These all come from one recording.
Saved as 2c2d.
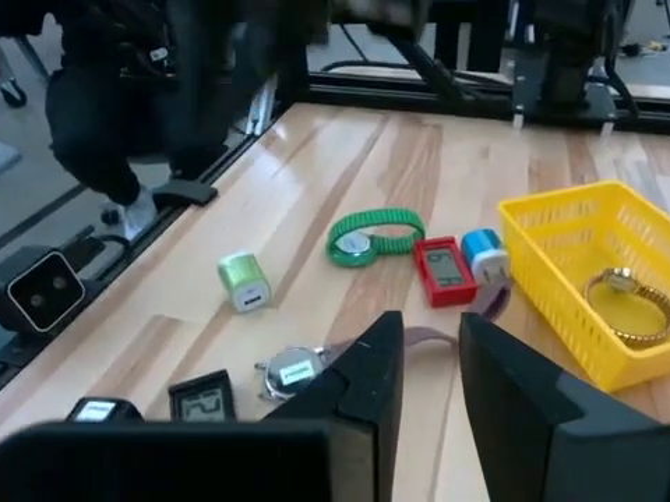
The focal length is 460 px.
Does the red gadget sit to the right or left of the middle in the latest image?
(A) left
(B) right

(B)

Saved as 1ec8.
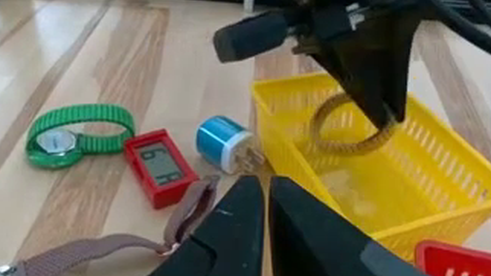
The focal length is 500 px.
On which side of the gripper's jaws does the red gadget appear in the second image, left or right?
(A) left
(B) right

(A)

